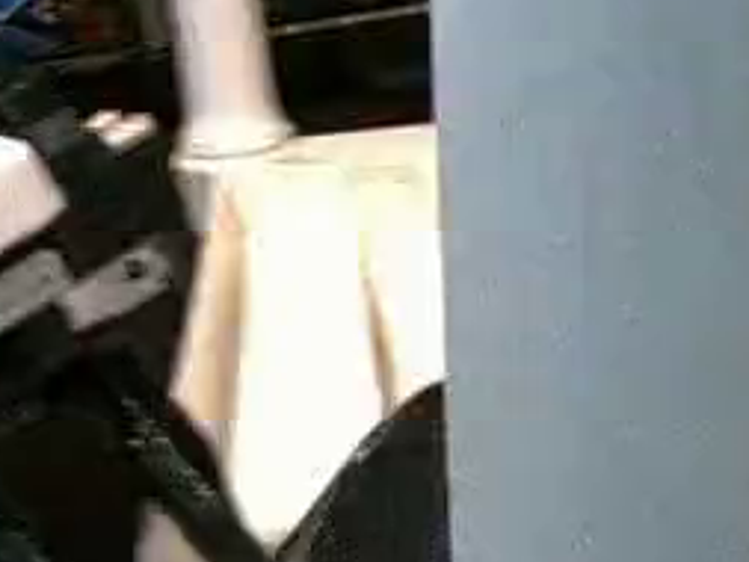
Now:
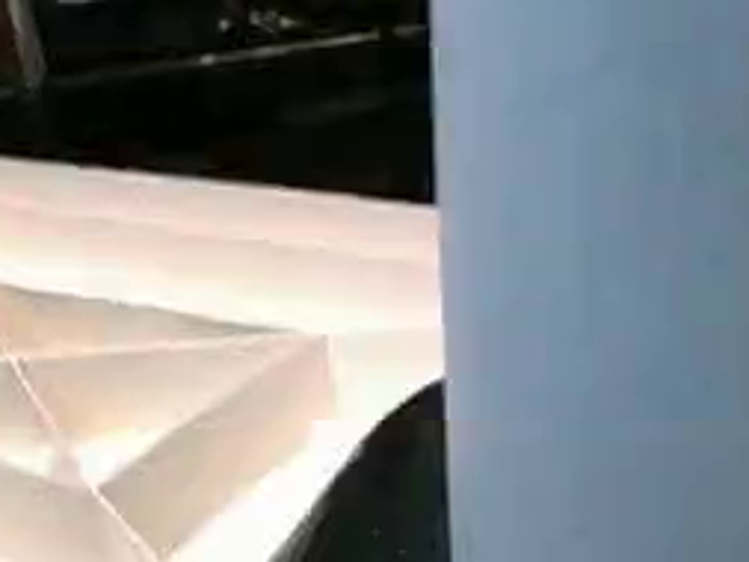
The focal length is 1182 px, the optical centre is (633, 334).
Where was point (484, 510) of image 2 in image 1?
on the gripper
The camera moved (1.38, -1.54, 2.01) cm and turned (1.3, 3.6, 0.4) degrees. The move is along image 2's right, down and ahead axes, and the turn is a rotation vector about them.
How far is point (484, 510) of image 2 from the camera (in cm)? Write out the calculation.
In image 1: it moves with the camera, so can't triangulate
Depth by eye: about 6.3 cm
